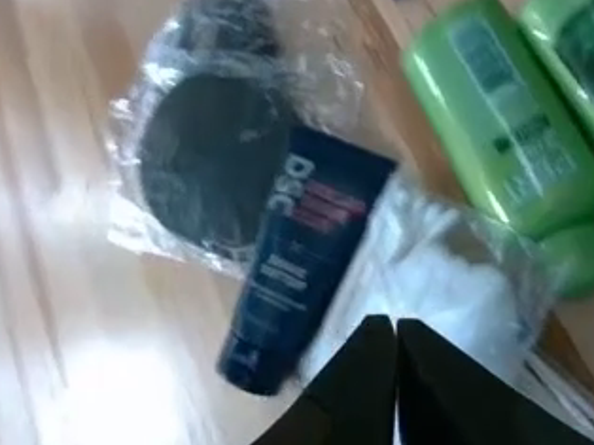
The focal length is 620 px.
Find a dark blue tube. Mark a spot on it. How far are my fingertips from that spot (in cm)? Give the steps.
Where the fingertips would meet: pixel (392, 357), depth ≈ 11.0 cm
Dark blue tube: pixel (333, 177), depth ≈ 23.5 cm
Forward = object depth - fingertip depth = 23.5 - 11.0 = 12.5 cm
Right of the fingertips ≈ -1.1 cm
Down from the fingertips ≈ -4.7 cm
Straight-line distance = sqrt(forward^2 + right^2 + down^2) = sqrt(12.5^2 + (-1.1)^2 + (-4.7)^2) = 13.4 cm
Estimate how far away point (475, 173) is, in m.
0.185
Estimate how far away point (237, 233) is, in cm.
26.4
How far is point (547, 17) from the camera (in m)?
0.176
